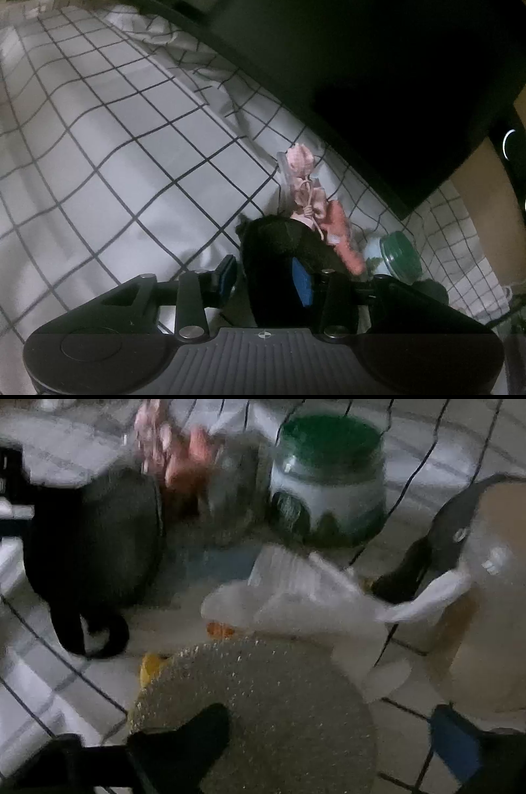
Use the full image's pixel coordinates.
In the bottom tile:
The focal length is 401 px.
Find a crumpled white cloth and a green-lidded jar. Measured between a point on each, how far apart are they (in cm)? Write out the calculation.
Crumpled white cloth: at (318, 602), depth ≈ 18.9 cm
Green-lidded jar: at (329, 483), depth ≈ 22.6 cm
Difference in the image plane ≈ 7.1 cm
Depth difference = 22.6 − 18.9 = 3.7 cm
Straight-line distance = √(difference in the image plane² + depth difference²) = √(7.1² + 3.7²) = 8.0 cm
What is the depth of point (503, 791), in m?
0.064
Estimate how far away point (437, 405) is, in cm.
30.8
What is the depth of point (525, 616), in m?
0.142
